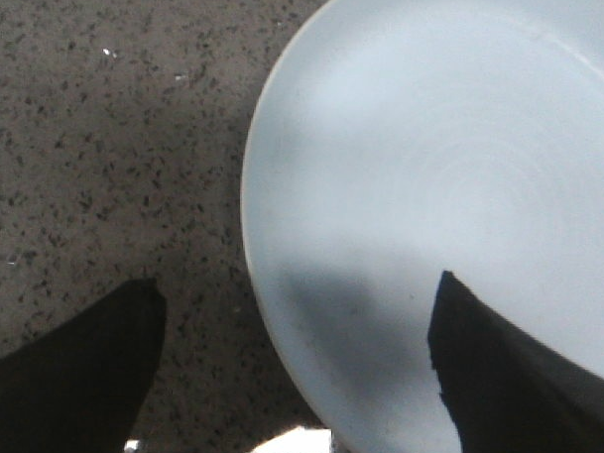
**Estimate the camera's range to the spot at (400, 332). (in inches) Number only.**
6.6

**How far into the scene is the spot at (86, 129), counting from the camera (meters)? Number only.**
0.157

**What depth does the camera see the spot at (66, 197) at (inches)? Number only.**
6.0

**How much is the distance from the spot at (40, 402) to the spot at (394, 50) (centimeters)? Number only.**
15.7

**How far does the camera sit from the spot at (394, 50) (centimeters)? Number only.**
17.8

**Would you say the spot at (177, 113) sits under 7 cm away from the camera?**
No

